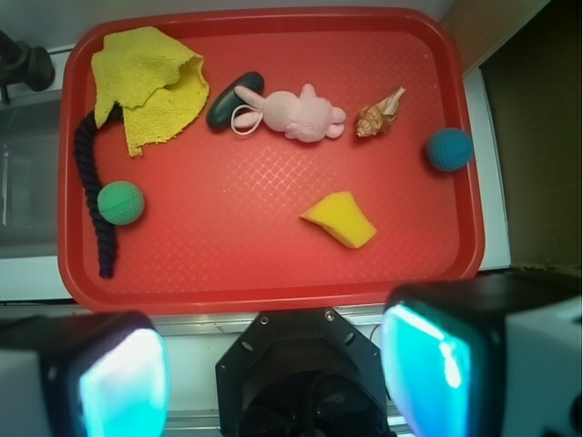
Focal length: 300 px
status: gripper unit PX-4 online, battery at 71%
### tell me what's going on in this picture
a red tray holds a handful of loose items, including a yellow cloth, a dark braided cord, a pink plush toy, a couple of balls and a yellow chunk. part of a sink and tap shows at the left, and the gripper's dark fingers with glowing blue-ish pads come in from the bottom.

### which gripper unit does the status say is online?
the gripper unit that's online is PX-4.

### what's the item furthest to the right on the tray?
a blue ball

### camera to the pink bunny at 301,114 distance pls
26.3 cm

### Camera distance of the surface at 129,30?
28.1 cm

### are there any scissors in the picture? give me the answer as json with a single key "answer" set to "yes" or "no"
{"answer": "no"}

### From the camera, how far is the shell at 378,116?
26.5 cm

